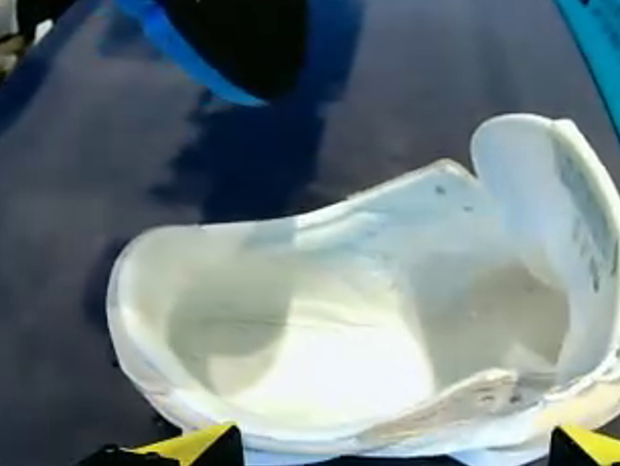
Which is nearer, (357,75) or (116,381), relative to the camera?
(116,381)

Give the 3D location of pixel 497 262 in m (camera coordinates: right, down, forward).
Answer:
(0.072, 0.011, 0.154)

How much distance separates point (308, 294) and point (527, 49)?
389mm

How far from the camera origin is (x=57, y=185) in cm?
28.1

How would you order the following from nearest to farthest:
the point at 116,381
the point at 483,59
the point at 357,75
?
1. the point at 116,381
2. the point at 357,75
3. the point at 483,59

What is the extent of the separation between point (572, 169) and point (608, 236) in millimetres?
21

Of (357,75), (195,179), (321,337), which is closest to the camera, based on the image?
(321,337)

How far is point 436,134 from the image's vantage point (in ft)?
1.013

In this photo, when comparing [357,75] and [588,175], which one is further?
[357,75]

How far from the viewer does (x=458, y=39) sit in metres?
0.387

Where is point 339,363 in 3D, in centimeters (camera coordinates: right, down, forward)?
(1.2, 5.8, 18.4)

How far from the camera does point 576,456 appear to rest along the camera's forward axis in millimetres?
75

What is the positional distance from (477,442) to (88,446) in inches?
7.85

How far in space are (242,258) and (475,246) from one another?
0.089 metres

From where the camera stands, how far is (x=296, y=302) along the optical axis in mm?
183

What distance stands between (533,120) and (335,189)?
18.8 centimetres

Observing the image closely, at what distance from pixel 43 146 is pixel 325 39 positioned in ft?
0.871

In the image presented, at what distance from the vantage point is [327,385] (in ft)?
0.594

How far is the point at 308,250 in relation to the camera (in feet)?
0.542

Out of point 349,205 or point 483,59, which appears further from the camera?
point 483,59

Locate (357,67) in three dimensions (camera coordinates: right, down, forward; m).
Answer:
(0.036, -0.143, 0.349)

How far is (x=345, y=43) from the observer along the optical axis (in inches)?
14.55

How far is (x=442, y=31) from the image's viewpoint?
394mm
